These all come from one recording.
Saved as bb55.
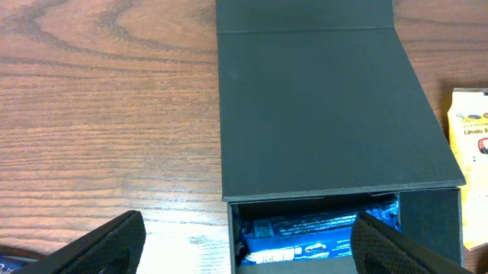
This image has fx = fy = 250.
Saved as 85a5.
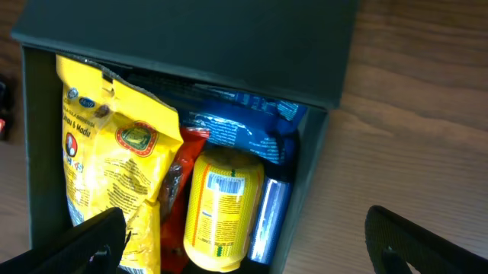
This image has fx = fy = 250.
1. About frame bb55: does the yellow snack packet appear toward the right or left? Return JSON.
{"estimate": "right"}
